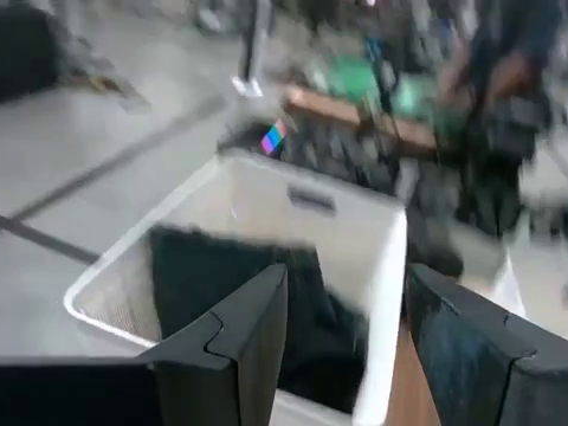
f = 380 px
Point (328, 312) and point (11, 43): which is further from the camera? Point (11, 43)
what depth is point (99, 238) at ~2.01 meters
Find which of point (127, 126) and point (255, 53) lies farther from the camera. Point (255, 53)
What's the depth to point (62, 273)? ~1.79 meters
In this photo, does point (206, 154) lie less than 4 meters from the point the shot was taken from? Return a boolean. True
Any idea how far point (206, 154) is from point (62, 273)? ~1.38 meters
Please compute the straight-line distance between point (328, 312) and point (99, 238). ~1.82 meters
